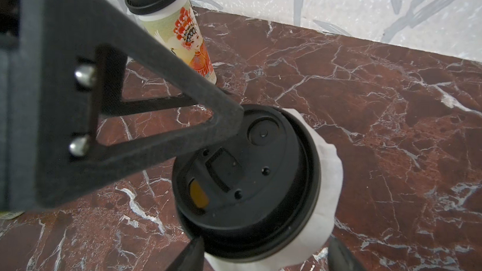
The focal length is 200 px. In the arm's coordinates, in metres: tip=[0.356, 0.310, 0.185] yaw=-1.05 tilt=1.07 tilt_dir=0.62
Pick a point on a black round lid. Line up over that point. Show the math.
Black round lid: at (246, 185)
Going straight down, the gripper lands at: (267, 247)
Error right in the picture ≈ -0.009 m
Error up in the picture ≈ 0.026 m
Picture right, in the arm's axes = (cos(yaw), sin(yaw)) = (cos(-1.05), sin(-1.05)) = (0.498, -0.867)
Picture up, in the arm's axes = (-sin(yaw), cos(yaw)) = (0.867, 0.498)
Move = error right × picture right + error up × picture up = -0.009 × (0.498, -0.867) + 0.026 × (0.867, 0.498) = (0.018, 0.021) m
Target = tip + move = (0.356, 0.310) + (0.018, 0.021) = (0.374, 0.331) m
Distance to move = √(0.018² + 0.021²) = 0.028 m
Lined up already (within 0.02 m)? 0.028 ≥ 0.02, so no
